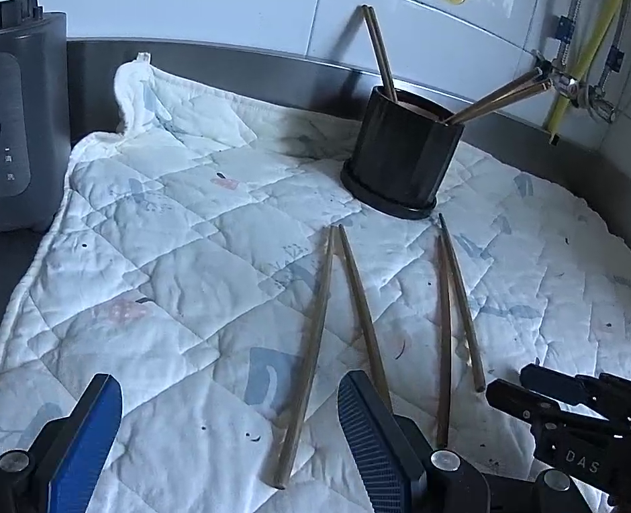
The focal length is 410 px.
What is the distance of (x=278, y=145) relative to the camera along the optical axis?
466 millimetres

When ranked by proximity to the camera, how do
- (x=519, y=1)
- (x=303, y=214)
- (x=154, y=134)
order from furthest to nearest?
(x=519, y=1), (x=154, y=134), (x=303, y=214)

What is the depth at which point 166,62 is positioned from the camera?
383 mm

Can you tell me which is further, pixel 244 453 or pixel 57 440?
pixel 244 453

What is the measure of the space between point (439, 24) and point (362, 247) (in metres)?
0.34

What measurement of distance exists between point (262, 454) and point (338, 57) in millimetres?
443

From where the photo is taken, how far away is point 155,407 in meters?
0.19

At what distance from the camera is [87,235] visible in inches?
10.65

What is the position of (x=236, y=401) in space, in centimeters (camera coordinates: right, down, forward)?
(-4.0, 7.6, 20.6)

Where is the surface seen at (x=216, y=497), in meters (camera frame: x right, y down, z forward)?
(-0.040, 0.110, 0.161)

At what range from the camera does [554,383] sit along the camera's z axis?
0.25 meters

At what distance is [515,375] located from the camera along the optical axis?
0.939ft

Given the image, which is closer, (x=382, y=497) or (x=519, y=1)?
(x=382, y=497)

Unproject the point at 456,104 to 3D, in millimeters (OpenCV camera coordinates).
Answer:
(202, -206, 522)

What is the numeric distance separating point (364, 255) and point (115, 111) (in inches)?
11.65

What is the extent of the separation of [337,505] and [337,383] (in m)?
0.08

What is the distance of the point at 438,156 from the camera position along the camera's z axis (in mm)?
398

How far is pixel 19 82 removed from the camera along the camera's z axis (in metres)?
0.20

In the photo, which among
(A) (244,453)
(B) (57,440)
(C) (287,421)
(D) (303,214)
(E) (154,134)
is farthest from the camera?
(E) (154,134)

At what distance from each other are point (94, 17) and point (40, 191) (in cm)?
23.2

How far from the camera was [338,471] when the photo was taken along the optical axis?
19.2 centimetres

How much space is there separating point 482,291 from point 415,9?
1.145 feet

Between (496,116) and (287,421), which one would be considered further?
(496,116)
